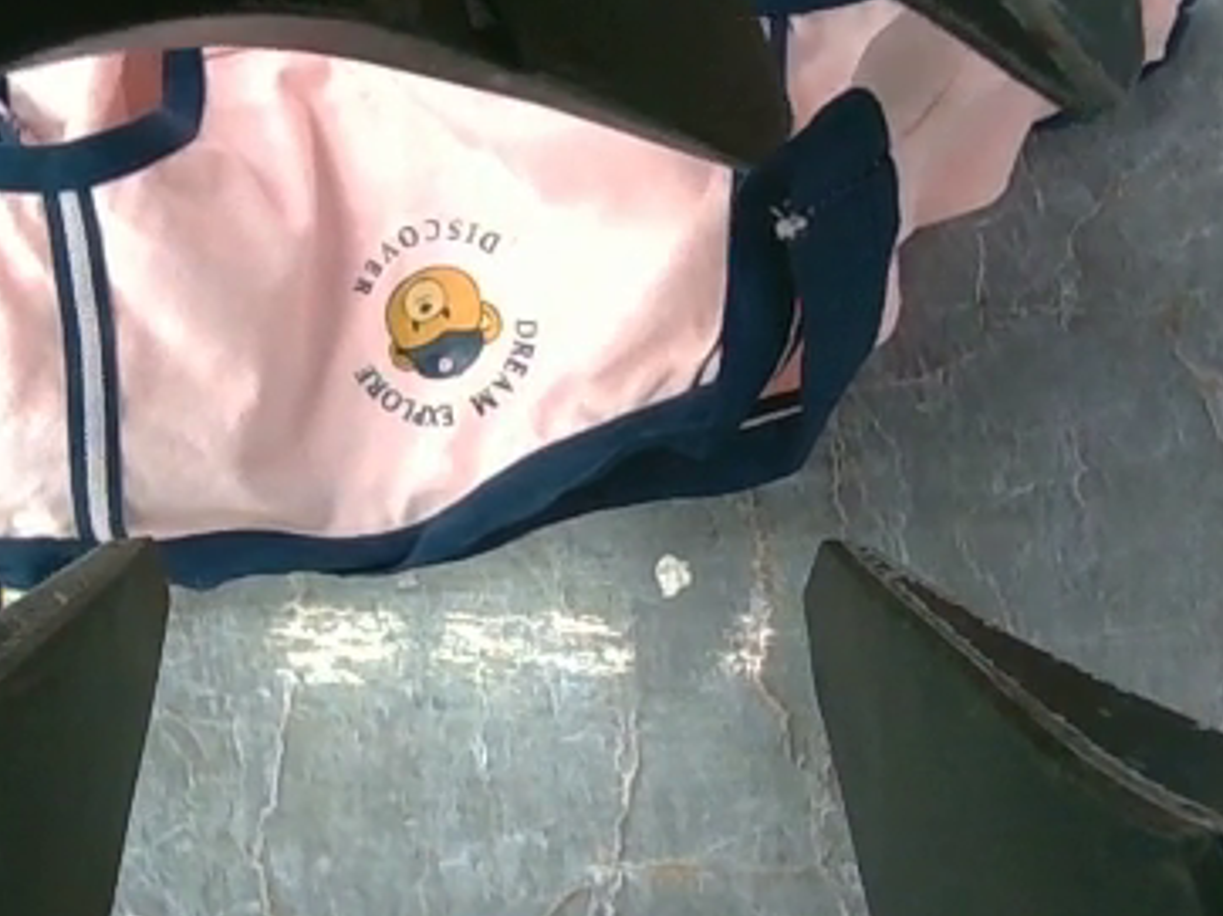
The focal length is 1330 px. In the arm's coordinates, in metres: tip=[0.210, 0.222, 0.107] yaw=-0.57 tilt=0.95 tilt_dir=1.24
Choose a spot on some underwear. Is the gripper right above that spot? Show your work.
Underwear: pixel (322, 312)
Going straight down, the gripper lands at: (654, 540)
Error right in the image: about -0.062 m
Error up in the image: about 0.043 m
Image right, in the arm's axes = (cos(yaw), sin(yaw)) = (cos(-0.57), sin(-0.57)) = (0.842, -0.540)
Image up, in the arm's axes = (-sin(yaw), cos(yaw)) = (0.540, 0.842)
Move = error right * image right + error up * image up = -0.062 * (0.842, -0.540) + 0.043 * (0.540, 0.842) = (-0.029, 0.070) m
New position = tip + move = (0.210, 0.222) + (-0.029, 0.070) = (0.181, 0.292) m
Length of the move = sqrt((-0.029)^2 + 0.070^2) = 0.076 m
Lined up (within 0.02 m)? 0.076 >= 0.02, so no
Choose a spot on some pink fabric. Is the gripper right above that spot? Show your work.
Pink fabric: pixel (353, 211)
Going straight down, the gripper lands at: (654, 540)
Error right in the image: about -0.060 m
Error up in the image: about 0.064 m
Image right, in the arm's axes = (cos(yaw), sin(yaw)) = (cos(-0.57), sin(-0.57)) = (0.842, -0.540)
Image up, in the arm's axes = (-sin(yaw), cos(yaw)) = (0.540, 0.842)
Move = error right * image right + error up * image up = -0.060 * (0.842, -0.540) + 0.064 * (0.540, 0.842) = (-0.016, 0.086) m
New position = tip + move = (0.210, 0.222) + (-0.016, 0.086) = (0.194, 0.308) m
Length of the move = sqrt((-0.016)^2 + 0.086^2) = 0.087 m
Lined up (within 0.02 m)? 0.087 >= 0.02, so no
